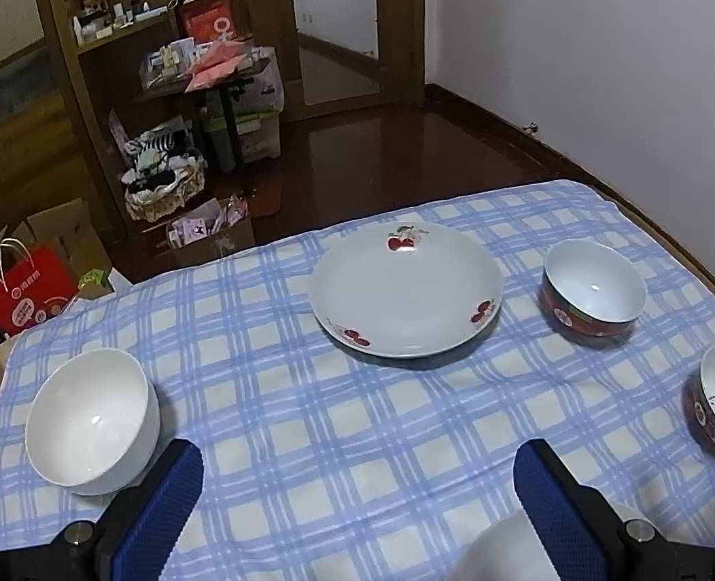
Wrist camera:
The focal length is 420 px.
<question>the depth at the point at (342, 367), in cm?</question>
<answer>Estimated at 36 centimetres.</answer>
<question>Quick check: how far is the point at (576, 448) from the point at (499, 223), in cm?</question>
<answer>My estimate is 30 centimetres.</answer>
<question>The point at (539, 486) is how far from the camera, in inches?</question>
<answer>3 inches from the camera.</answer>
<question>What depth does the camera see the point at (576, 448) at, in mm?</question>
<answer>281 millimetres, roughly.</answer>
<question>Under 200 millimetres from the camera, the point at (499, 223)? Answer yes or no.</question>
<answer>no</answer>
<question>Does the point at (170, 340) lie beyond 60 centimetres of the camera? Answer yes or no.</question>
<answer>no</answer>
